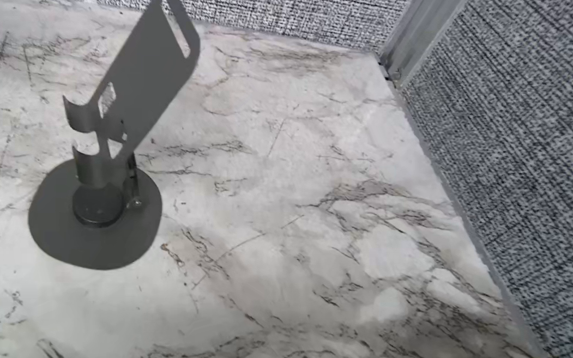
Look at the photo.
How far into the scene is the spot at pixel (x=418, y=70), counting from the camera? 52.2 centimetres.
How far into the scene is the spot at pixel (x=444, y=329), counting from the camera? 26.5 centimetres.
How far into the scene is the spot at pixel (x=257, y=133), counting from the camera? 31.8 centimetres.
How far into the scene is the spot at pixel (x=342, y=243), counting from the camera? 27.7 centimetres.
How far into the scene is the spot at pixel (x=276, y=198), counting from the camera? 27.9 centimetres.
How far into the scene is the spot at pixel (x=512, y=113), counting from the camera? 40.7 centimetres.
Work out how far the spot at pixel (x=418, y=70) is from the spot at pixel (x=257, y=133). 28.4 centimetres.
